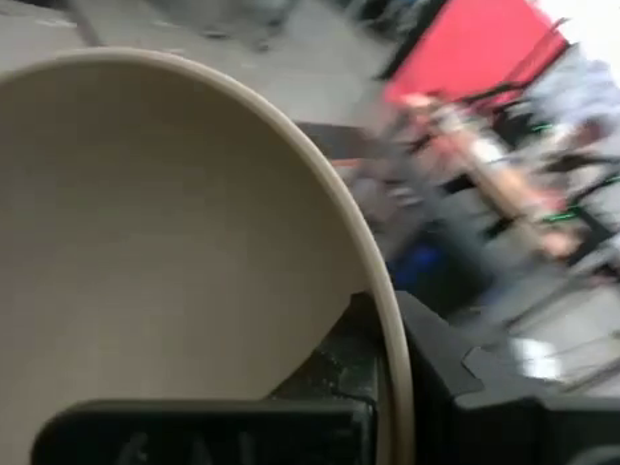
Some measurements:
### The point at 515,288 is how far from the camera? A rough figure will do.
about 2.2 meters

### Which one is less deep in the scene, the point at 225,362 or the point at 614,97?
the point at 225,362

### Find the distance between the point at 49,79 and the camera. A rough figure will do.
about 0.1 meters

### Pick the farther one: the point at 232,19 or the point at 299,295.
the point at 232,19

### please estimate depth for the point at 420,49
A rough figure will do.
about 4.8 meters

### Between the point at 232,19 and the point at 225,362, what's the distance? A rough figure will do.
about 4.3 meters

